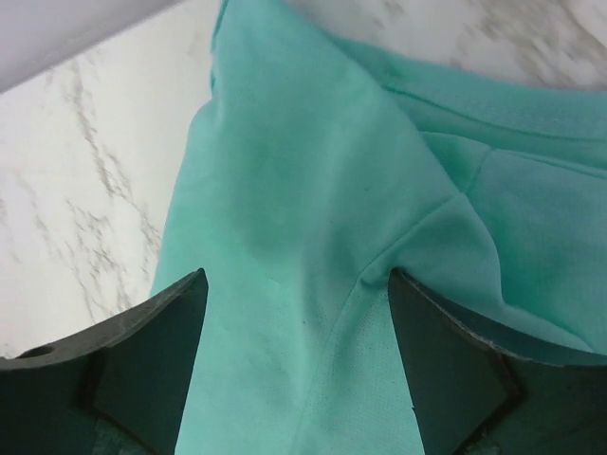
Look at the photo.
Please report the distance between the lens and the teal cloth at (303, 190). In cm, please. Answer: around 16.3 cm
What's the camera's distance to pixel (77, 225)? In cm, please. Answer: around 27.1 cm
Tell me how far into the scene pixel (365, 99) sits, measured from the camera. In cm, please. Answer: around 14.8 cm
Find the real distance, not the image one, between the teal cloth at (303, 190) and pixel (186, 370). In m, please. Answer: around 0.085 m
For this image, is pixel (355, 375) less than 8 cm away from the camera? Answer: no
